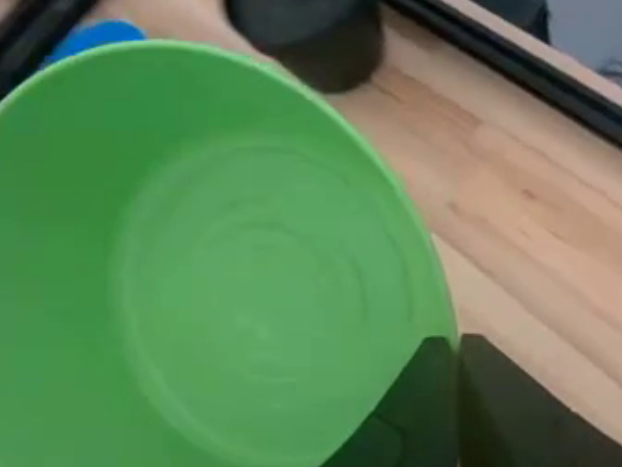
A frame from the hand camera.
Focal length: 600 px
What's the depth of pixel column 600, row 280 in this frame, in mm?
387 millimeters or so.

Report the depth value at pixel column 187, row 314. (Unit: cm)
Around 16.8 centimeters.

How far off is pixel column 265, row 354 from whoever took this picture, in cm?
The depth is 16.1 centimeters.

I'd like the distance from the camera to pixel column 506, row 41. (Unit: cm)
Somewhere near 45.2 centimeters.

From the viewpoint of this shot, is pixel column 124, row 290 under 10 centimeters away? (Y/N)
N

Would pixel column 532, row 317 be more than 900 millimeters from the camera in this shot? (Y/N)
N

